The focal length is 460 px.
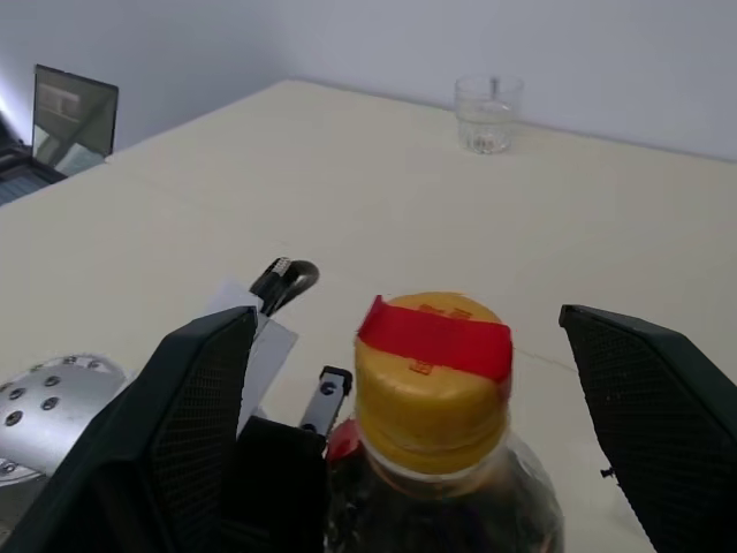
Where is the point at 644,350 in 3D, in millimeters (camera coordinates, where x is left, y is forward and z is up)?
(-47, 75, -12)

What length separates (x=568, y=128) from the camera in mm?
602

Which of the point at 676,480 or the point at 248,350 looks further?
the point at 248,350

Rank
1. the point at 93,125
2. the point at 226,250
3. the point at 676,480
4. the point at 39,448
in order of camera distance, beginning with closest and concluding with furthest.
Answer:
the point at 676,480 < the point at 39,448 < the point at 226,250 < the point at 93,125

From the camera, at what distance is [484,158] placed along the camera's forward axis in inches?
22.30

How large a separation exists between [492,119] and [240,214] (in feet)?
1.069

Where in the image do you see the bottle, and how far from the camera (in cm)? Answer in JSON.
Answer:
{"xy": [435, 426], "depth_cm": 7.6}

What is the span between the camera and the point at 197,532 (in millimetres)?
69

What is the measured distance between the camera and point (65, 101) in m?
0.889

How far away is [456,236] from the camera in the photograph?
449 mm

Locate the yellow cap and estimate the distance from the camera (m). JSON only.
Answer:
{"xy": [433, 370], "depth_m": 0.078}

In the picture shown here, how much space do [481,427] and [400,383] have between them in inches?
0.70

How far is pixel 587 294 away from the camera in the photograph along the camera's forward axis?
0.375m

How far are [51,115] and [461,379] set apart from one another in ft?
3.668

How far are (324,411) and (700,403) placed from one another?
0.144 meters

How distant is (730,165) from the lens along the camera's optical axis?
517mm

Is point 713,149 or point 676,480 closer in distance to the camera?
point 676,480

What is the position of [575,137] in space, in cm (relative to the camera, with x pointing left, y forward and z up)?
(-27.9, 58.9, 18.4)

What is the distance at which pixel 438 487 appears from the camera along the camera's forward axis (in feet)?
0.277
